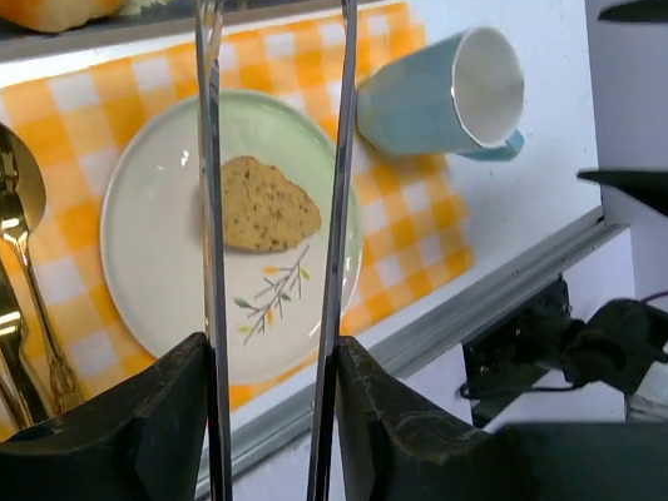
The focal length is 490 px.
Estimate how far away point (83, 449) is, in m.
0.065
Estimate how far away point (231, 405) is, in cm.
37.3
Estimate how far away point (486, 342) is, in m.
0.547
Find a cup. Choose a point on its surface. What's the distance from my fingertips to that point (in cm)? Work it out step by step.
Where the fingertips would meet: at (272, 345), depth ≈ 14.9 cm
Cup: at (451, 97), depth ≈ 31.8 cm
Forward = object depth - fingertip depth = 31.8 - 14.9 = 16.9 cm
Right of the fingertips ≈ 11.1 cm
Down from the fingertips ≈ -14.3 cm
Total distance = sqrt(forward^2 + right^2 + down^2) = sqrt(16.9^2 + 11.1^2 + (-14.3)^2) = 24.8 cm
